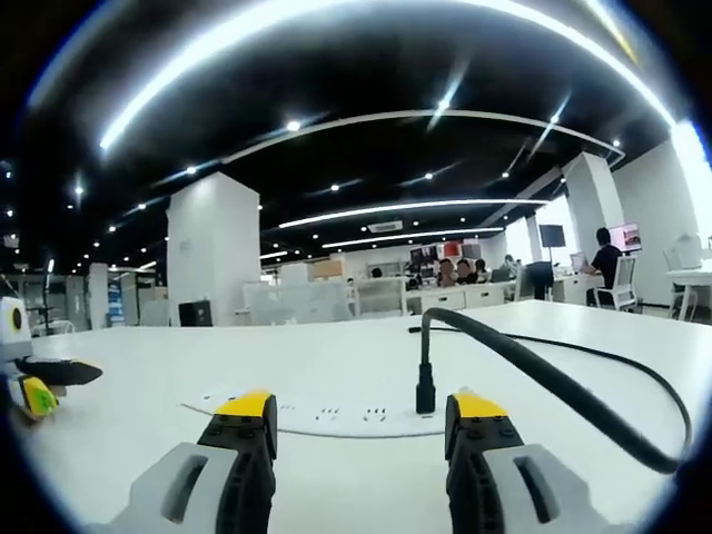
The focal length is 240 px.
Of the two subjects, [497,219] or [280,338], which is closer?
[280,338]

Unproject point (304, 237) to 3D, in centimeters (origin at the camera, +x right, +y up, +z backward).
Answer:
(-127.7, 104.5, -522.1)

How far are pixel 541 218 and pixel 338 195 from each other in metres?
5.297

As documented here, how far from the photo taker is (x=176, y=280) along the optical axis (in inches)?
94.77

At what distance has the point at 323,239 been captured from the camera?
5.179m

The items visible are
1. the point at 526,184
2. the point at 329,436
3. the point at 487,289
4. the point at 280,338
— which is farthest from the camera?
the point at 526,184

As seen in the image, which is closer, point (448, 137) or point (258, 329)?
point (258, 329)

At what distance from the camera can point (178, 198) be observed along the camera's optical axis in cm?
241.7

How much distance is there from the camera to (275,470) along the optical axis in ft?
0.373

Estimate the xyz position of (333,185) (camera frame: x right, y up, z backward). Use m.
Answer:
(-0.507, 1.851, -4.161)

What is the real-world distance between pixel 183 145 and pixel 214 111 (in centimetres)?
80.2

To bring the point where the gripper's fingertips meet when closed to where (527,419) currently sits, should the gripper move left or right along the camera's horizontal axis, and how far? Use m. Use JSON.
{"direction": "right", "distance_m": 0.120}

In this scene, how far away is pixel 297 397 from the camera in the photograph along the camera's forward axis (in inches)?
9.29

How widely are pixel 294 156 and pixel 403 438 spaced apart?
379.7 centimetres

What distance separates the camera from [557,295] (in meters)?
1.891

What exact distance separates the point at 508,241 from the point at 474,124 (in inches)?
145.17

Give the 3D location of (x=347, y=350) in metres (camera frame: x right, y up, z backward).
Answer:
(-0.023, -0.128, -0.433)

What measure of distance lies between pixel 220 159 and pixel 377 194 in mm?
3168

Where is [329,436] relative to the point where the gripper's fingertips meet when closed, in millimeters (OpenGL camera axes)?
(-36, -70, -34)

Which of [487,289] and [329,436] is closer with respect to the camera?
[329,436]

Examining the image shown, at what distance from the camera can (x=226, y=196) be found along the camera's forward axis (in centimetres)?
256.0

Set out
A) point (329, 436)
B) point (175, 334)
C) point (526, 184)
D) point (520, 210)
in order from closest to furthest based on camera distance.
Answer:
point (329, 436), point (175, 334), point (526, 184), point (520, 210)

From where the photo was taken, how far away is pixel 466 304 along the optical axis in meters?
2.005

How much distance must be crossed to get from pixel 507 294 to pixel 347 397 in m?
2.307

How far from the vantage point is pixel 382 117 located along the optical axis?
209.2cm

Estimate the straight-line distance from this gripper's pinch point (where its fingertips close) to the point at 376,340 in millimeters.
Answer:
377

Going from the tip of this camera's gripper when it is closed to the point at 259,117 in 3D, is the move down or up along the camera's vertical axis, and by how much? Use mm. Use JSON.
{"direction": "up", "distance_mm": 2036}
